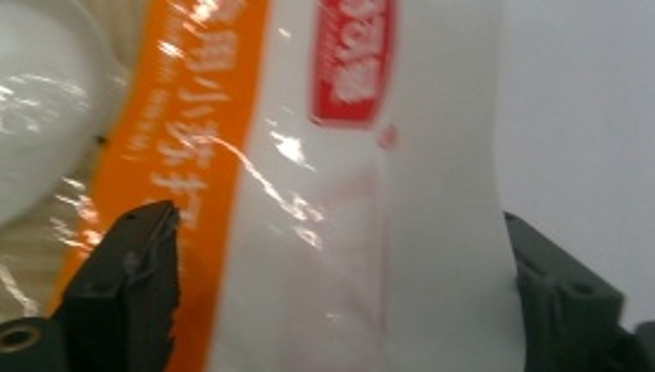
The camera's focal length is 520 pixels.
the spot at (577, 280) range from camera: 7.7 centimetres
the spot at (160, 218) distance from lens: 9.2 centimetres
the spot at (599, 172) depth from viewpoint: 13.1 centimetres
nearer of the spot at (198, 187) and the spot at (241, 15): The spot at (198, 187)
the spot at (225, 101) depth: 14.5 centimetres
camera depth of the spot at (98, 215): 14.1 centimetres
